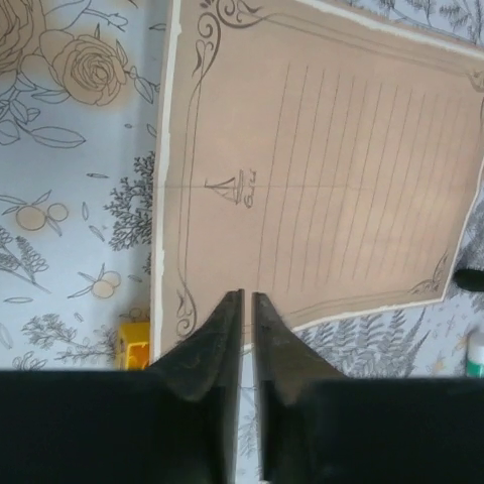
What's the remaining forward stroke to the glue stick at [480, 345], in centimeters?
9.7 centimeters from the fingertips.
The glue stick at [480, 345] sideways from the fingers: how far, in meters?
I'd say 0.205 meters to the right.
